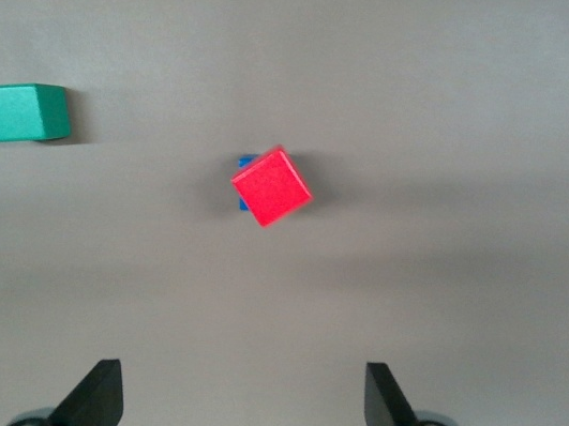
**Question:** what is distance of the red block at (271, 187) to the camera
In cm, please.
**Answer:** 34.1 cm

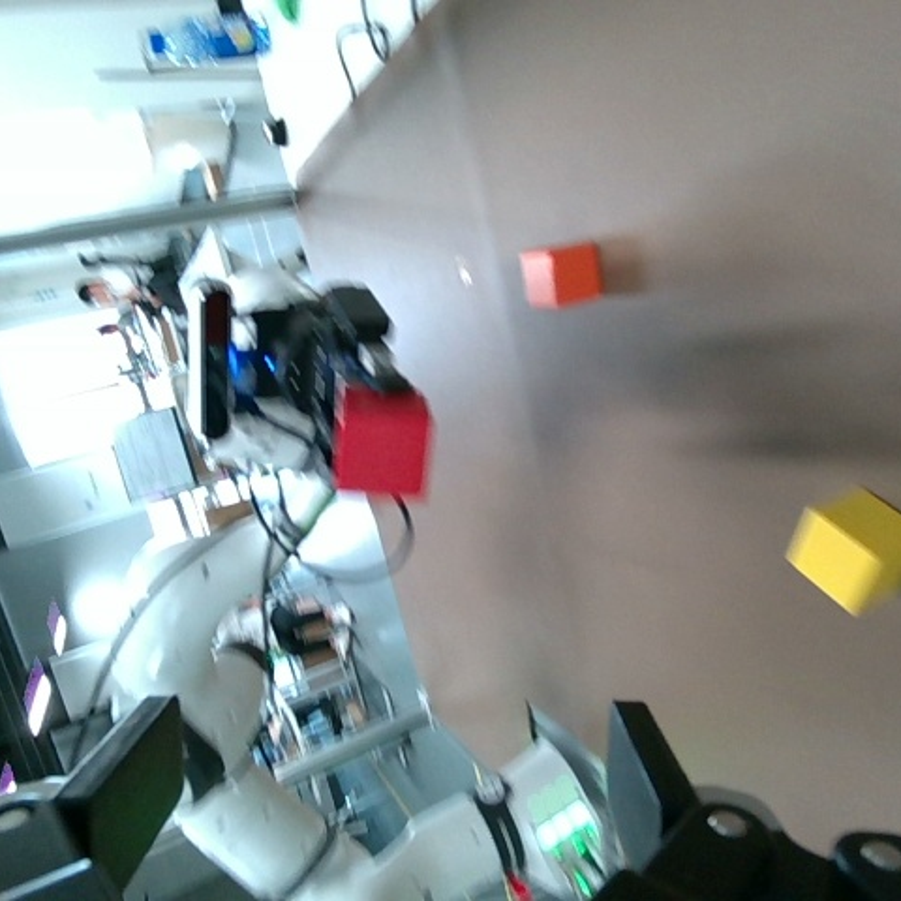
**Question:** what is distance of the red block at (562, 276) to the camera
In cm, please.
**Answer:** 62.2 cm

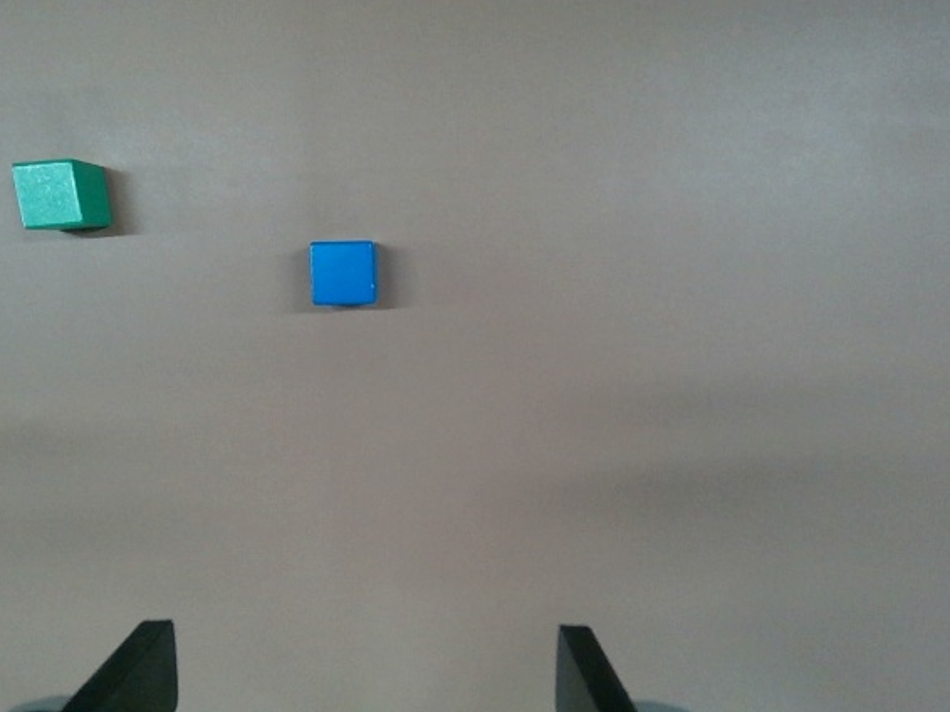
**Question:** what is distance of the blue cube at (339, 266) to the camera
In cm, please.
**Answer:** 50.9 cm

